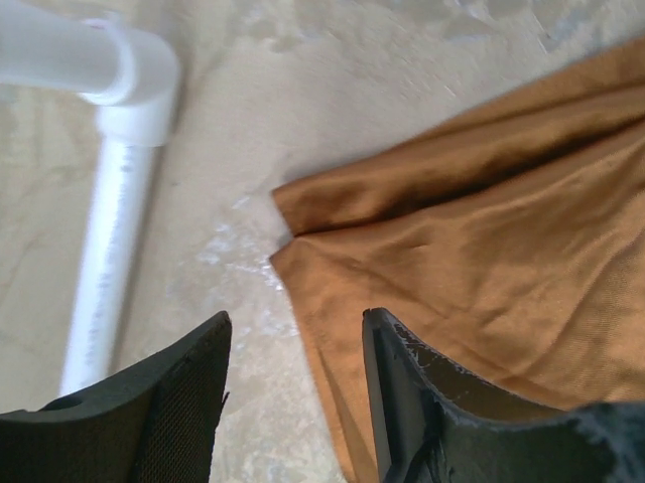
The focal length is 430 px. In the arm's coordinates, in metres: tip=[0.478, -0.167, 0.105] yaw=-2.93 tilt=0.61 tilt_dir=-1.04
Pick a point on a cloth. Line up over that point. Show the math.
Cloth: pixel (537, 230)
Going straight down, the gripper lands at: (342, 257)
Offset right in the image: about 0.090 m
Offset up in the image: about 0.020 m
Image right, in the arm's axes = (cos(yaw), sin(yaw)) = (cos(-2.93), sin(-2.93)) = (-0.978, -0.210)
Image up, in the arm's axes = (-sin(yaw), cos(yaw)) = (0.210, -0.978)
Move = offset right * image right + offset up * image up = 0.090 * (-0.978, -0.210) + 0.020 * (0.210, -0.978) = (-0.084, -0.038) m
New position = tip + move = (0.478, -0.167) + (-0.084, -0.038) = (0.394, -0.205) m
Length of the move = sqrt((-0.084)^2 + (-0.038)^2) = 0.092 m
Lined up before the move (within 0.02 m)? 0.092 >= 0.02, so no
